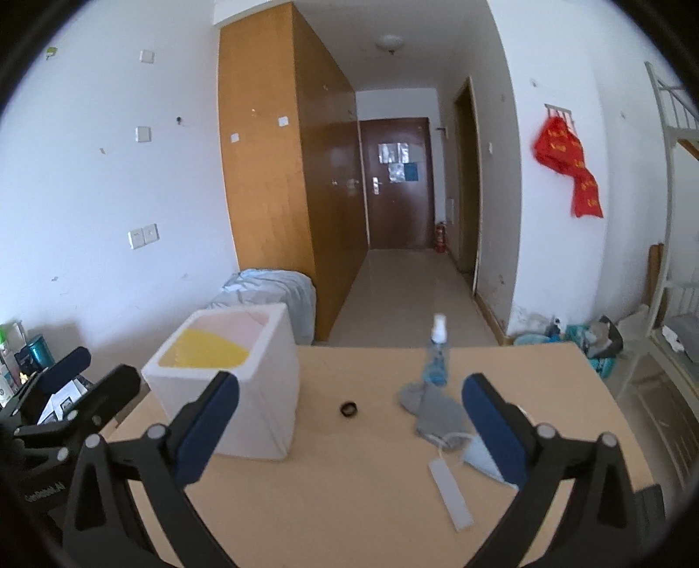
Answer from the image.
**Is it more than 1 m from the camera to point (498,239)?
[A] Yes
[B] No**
[A] Yes

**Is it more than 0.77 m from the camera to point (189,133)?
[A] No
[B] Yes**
[B] Yes

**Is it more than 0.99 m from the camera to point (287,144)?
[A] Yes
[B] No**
[A] Yes

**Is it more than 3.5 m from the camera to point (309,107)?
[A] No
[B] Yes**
[A] No

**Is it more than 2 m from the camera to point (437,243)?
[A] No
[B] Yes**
[B] Yes

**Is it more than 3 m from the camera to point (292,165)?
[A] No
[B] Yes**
[A] No

